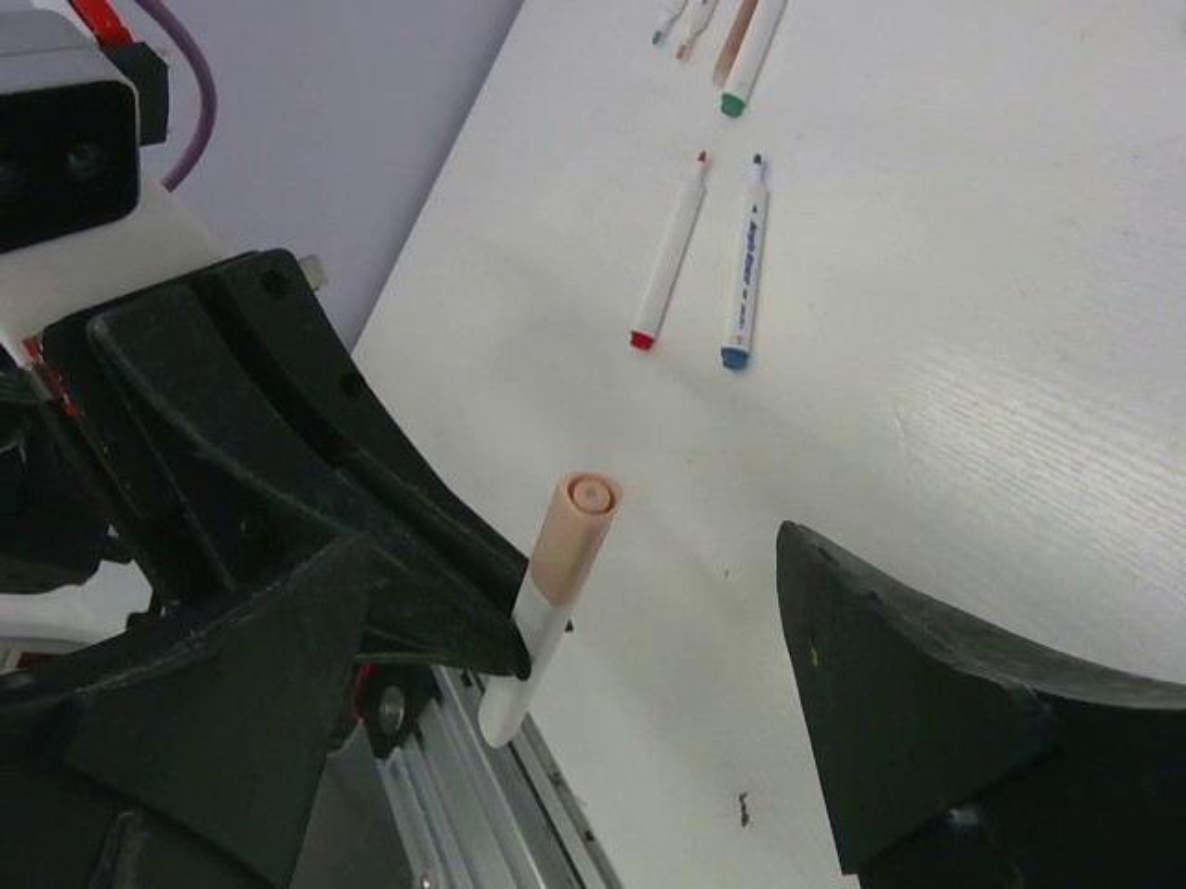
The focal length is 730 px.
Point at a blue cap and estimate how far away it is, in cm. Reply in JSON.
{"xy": [734, 360], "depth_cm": 33.4}
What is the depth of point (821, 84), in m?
0.348
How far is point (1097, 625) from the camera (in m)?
0.208
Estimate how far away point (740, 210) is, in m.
0.360
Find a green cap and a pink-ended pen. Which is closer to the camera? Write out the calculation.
Green cap: pixel (731, 102), depth ≈ 38.1 cm
Pink-ended pen: pixel (586, 499), depth ≈ 13.3 cm
Depths: 13.3 < 38.1
Closer to the camera: pink-ended pen
